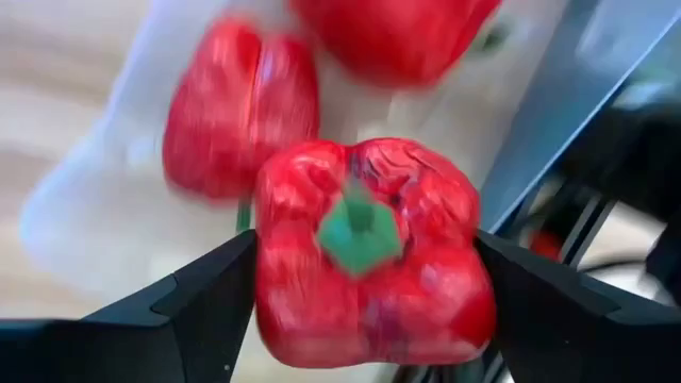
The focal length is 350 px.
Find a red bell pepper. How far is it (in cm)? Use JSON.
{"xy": [371, 255], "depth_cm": 8.6}
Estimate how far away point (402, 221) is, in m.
0.089
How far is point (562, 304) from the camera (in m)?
0.067
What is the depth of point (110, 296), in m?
0.219
